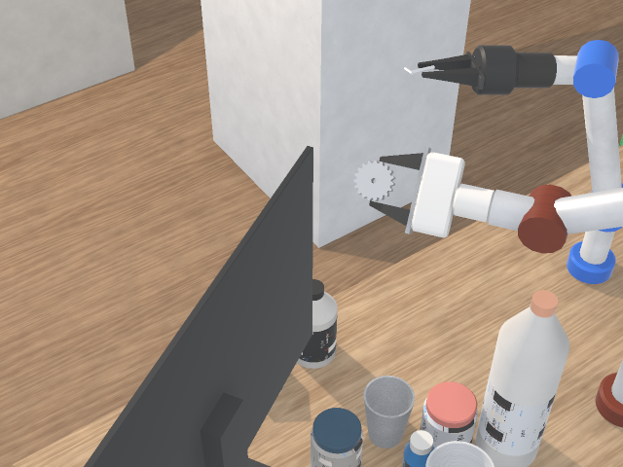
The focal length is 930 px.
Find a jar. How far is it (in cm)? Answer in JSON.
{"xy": [336, 439], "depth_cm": 120.9}
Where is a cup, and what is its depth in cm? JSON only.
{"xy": [387, 402], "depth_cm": 133.1}
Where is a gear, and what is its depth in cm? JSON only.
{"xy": [368, 184], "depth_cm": 125.3}
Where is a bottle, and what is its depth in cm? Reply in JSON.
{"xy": [418, 449], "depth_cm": 121.8}
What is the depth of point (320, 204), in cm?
248.0
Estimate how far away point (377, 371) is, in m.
1.420
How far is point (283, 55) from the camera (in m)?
2.302
